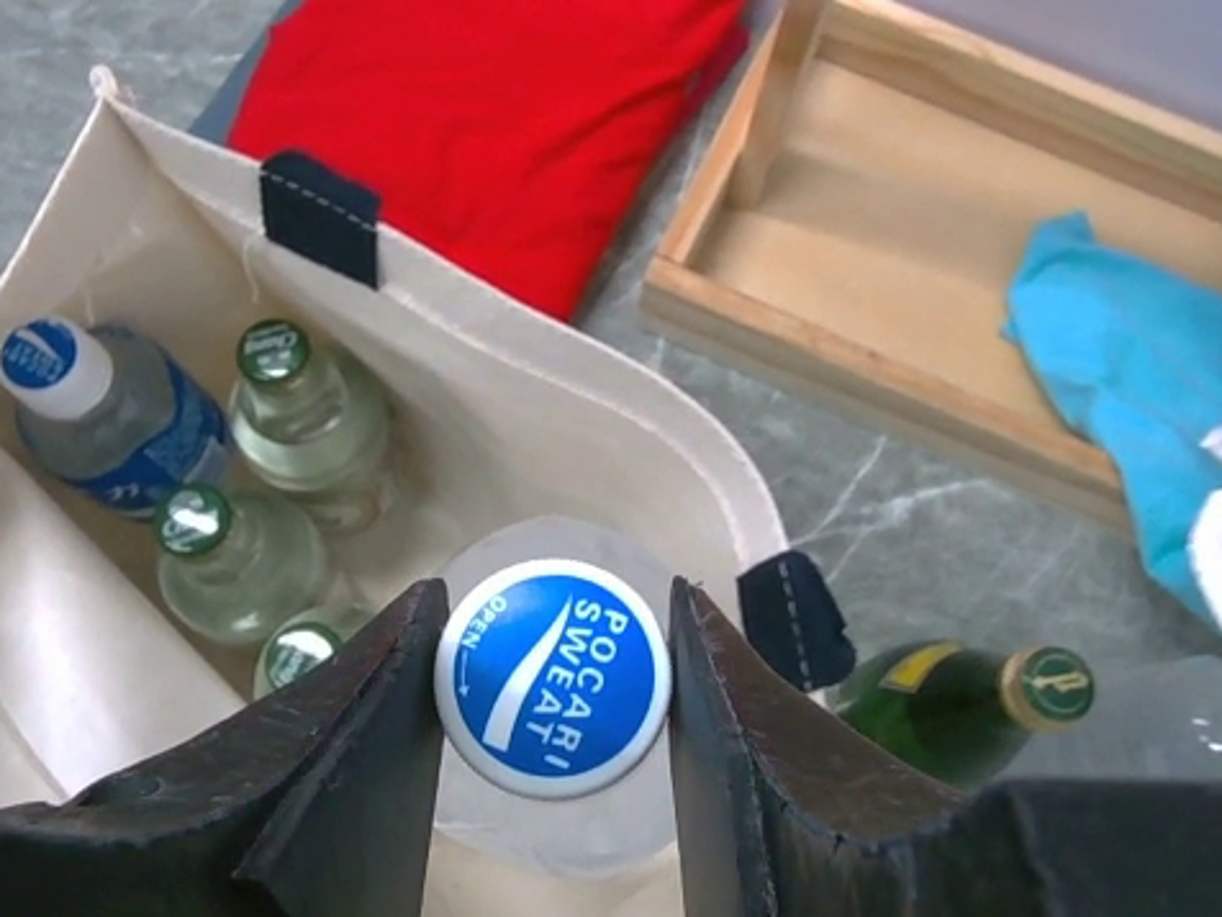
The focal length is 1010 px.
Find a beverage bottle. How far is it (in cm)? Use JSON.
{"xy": [245, 563], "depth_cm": 37.9}
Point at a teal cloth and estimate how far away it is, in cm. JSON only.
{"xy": [1146, 358], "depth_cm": 54.7}
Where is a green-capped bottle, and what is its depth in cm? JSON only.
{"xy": [951, 707], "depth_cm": 38.0}
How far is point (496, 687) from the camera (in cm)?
12.9
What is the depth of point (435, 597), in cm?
13.8
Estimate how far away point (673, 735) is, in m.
0.131
